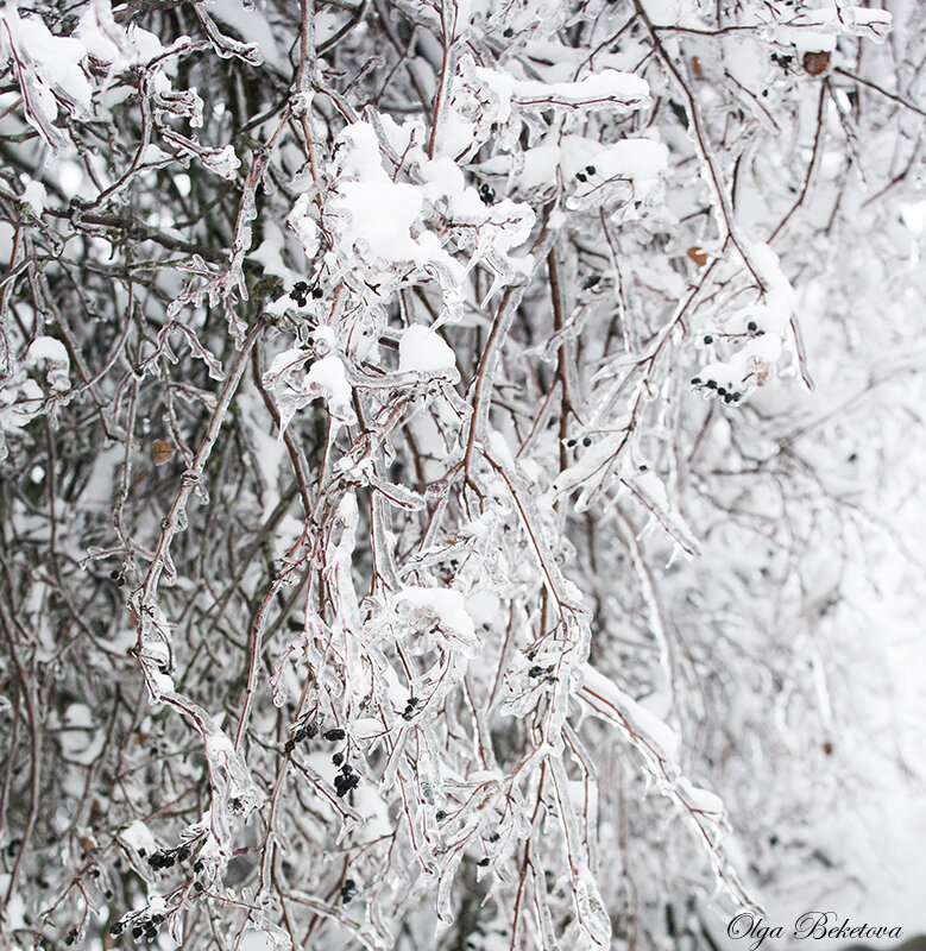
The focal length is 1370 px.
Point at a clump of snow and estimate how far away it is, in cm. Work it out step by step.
Location: (586, 92)
Endpoints: (511, 93), (648, 90)
Size in pixels = sqrt((648 - 511)^2 + (93 - 90)^2) = 137 px
Real size ≈ 9.0 cm
Depth = focal length * real size / size in pixels = 1370 * 9.0 / 137 = 90.0 cm
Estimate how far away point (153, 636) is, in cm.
90.2
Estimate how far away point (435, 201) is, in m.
0.829
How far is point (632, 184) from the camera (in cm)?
96.9
